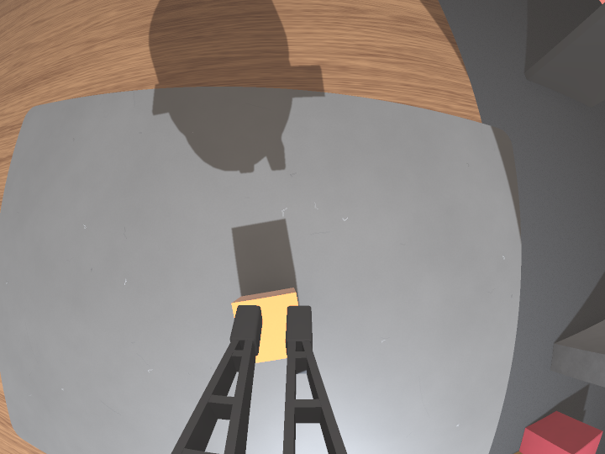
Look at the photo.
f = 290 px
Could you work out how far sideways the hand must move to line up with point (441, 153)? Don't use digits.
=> four inches to the right
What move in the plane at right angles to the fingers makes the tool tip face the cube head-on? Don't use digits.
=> zero inches to the left, one inch down
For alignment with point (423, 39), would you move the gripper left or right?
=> right
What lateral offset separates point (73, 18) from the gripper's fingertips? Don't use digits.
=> nine inches to the left
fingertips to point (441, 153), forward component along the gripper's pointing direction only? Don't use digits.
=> four inches
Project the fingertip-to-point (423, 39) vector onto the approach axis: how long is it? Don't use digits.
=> six inches
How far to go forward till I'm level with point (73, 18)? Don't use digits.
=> seven inches
